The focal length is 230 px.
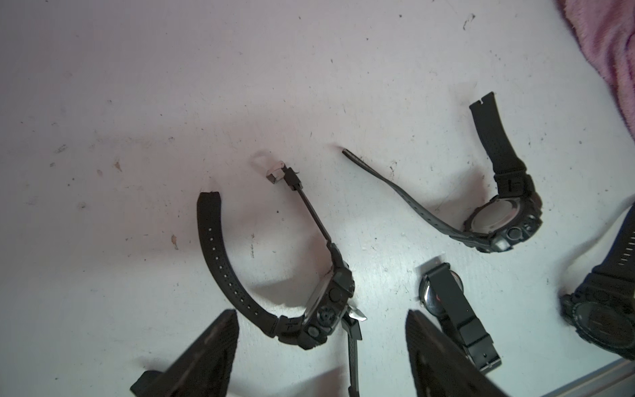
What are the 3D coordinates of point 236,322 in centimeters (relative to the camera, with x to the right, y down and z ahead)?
(-3.6, 5.2, 10.1)

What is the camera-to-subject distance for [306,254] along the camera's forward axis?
0.182m

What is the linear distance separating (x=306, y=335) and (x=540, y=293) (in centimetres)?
24.0

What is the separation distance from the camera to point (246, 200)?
17.3 centimetres

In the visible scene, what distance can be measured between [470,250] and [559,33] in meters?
0.215

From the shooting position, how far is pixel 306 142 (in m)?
0.179

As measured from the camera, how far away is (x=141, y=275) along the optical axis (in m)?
0.164

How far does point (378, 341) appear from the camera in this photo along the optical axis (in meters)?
0.195

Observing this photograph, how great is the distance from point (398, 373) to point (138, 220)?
0.789 ft

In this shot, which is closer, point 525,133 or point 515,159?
point 515,159

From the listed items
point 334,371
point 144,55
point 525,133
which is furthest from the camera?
point 525,133

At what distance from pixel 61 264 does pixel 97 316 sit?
0.041m

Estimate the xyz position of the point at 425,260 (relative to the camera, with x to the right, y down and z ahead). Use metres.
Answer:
(0.096, 0.052, 0.199)

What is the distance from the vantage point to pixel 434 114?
19.5 centimetres

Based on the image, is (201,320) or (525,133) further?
(525,133)

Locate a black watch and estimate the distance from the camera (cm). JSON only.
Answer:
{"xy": [328, 304], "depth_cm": 13.7}

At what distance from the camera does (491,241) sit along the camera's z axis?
0.163m

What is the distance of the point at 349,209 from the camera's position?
186 mm
